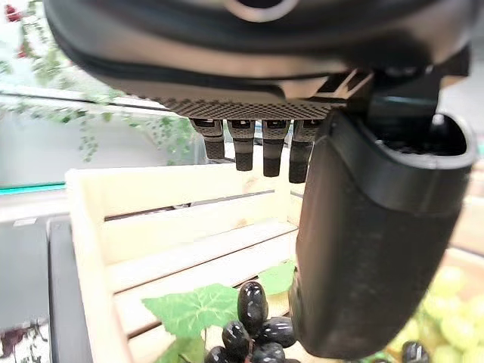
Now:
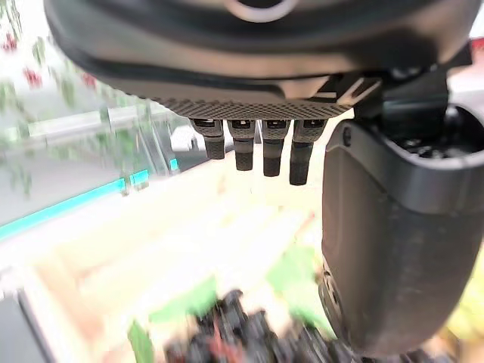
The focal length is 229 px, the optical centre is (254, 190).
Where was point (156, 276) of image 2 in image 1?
[160, 251]
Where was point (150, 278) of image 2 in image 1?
[155, 251]
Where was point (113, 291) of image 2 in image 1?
[120, 247]
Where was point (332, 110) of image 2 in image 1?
on the gripper
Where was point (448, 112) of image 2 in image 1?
on the gripper
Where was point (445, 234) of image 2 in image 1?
on the gripper
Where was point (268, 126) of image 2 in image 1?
on the gripper
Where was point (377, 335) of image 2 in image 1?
on the gripper
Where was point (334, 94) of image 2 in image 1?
on the gripper
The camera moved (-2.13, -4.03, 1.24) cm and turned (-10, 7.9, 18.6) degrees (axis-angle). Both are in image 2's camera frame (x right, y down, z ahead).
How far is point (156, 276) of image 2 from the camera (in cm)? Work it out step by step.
Same point in image 1: (160, 251)
Lens distortion: small
With the camera's turn undone = (160, 251) rotated by (10, -7.9, -18.6) degrees = (145, 245)
Shift in y = 245 − 276 = -31 px
Pixels from centre = 245 − 190 = 55 px
Depth = (focal length × move down − pixels from centre × move ahead) ÷ shift = (229 × (-4.03) − 55 × 1.24) ÷ (-31) = (-922.87 − 68.2) ÷ (-31) = -991.07 ÷ (-31) = 32.0 cm
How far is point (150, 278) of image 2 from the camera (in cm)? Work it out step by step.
Same point in image 1: (155, 251)
Lens distortion: small
With the camera's turn undone = (155, 251) rotated by (10, -7.9, -18.6) degrees = (140, 247)
Shift in y = 247 − 278 = -31 px
Pixels from centre = 247 − 190 = 57 px
Depth = (focal length × move down − pixels from centre × move ahead) ÷ shift = (229 × (-4.03) − 57 × 1.24) ÷ (-31) = (-922.87 − 70.68) ÷ (-31) = -993.55 ÷ (-31) = 32.0 cm
